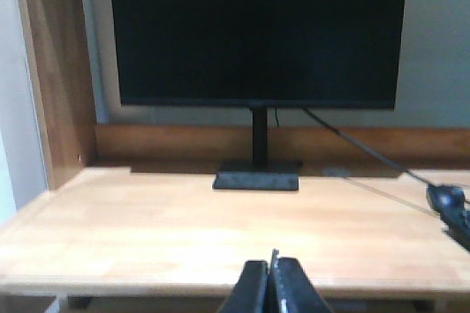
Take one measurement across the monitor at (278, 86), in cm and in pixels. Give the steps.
Actual span ≈ 53.3 cm
Endpoints: (119, 86), (396, 86)
Apparent span = 396 - 119 = 277 px
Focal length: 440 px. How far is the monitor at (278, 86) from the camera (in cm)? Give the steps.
Depth = focal length * actual span / apparent span = 440 * 53.3 / 277 = 84.7 cm
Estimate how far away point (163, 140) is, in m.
1.040
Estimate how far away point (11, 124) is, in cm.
82.3
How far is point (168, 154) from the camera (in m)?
1.052
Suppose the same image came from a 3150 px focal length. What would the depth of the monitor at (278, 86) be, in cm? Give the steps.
Depth = focal length * actual span / apparent span = 3150 * 53.3 / 277 = 606.1 cm
